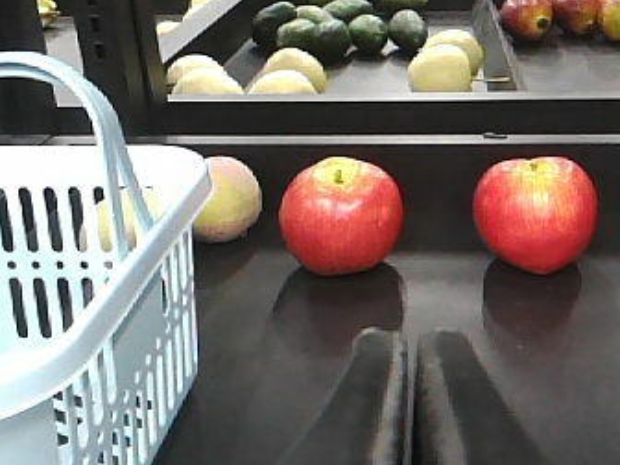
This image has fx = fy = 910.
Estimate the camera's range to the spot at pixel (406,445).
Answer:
approximately 11.6 cm
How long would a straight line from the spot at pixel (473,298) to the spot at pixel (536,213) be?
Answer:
approximately 8.1 cm
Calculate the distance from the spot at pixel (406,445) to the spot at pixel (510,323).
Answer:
approximately 55.6 cm
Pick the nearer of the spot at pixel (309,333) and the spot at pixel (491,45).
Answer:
the spot at pixel (309,333)
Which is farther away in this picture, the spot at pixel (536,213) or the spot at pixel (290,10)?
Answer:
the spot at pixel (290,10)
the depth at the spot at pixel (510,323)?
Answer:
approximately 65.5 cm
